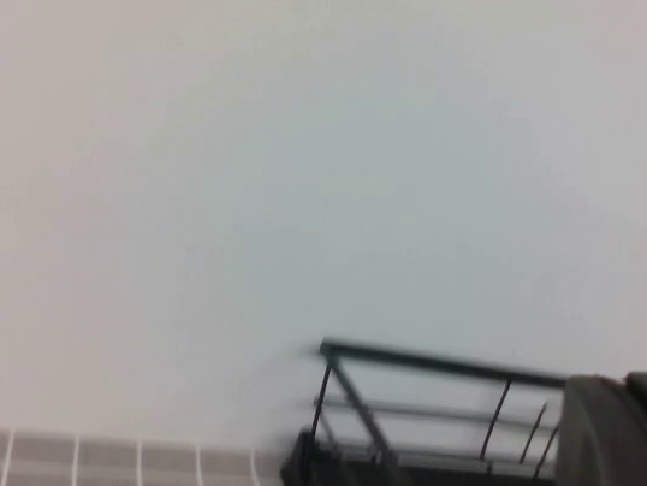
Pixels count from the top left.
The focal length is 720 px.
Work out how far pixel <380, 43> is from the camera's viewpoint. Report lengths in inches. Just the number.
19.6
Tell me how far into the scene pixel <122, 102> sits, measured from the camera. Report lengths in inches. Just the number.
18.2
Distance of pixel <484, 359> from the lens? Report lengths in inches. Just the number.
24.3
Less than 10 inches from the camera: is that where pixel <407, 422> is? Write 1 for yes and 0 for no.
0
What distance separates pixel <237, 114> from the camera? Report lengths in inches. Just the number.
19.3
